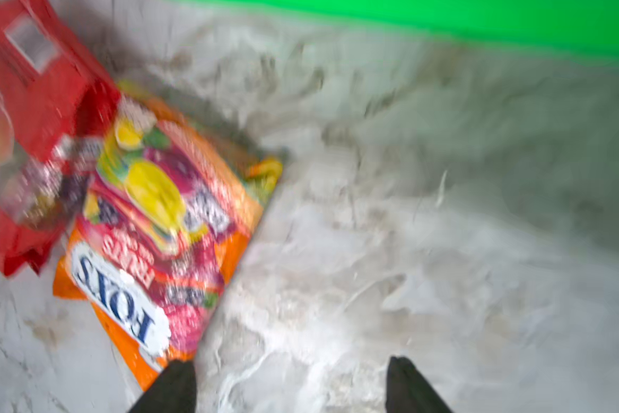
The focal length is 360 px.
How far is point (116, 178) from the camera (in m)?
0.24
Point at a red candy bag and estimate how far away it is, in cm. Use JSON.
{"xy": [27, 104], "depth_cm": 24.2}
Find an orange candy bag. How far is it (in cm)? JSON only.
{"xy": [179, 191], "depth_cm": 21.9}
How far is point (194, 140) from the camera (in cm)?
22.1
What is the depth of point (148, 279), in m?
0.23
